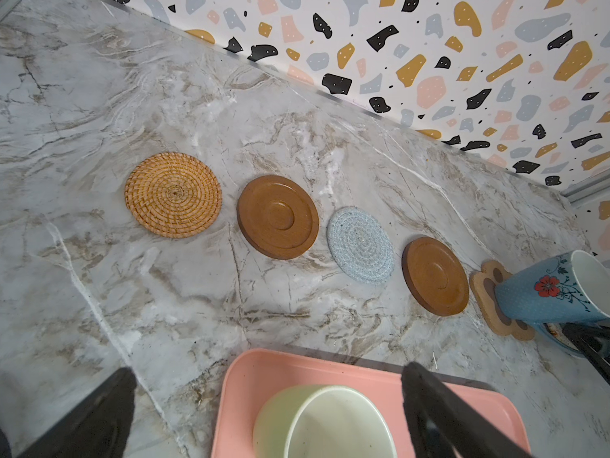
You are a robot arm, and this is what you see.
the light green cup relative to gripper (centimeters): 4.4 right; 17.0 down; 8.6 forward
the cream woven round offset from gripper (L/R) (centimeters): 10.5 left
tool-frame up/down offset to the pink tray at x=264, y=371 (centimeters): 15.5 down
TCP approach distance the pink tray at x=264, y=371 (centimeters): 12.4
